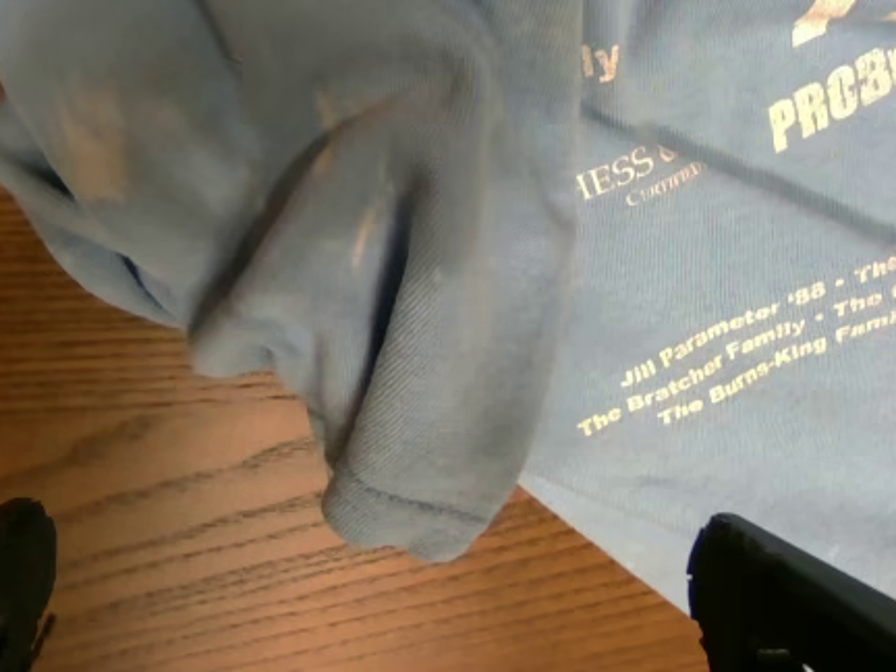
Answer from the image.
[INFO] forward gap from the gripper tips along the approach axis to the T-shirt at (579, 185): 7.7 cm
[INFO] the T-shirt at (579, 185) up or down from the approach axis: Up
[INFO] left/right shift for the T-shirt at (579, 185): Right: 4.6 cm
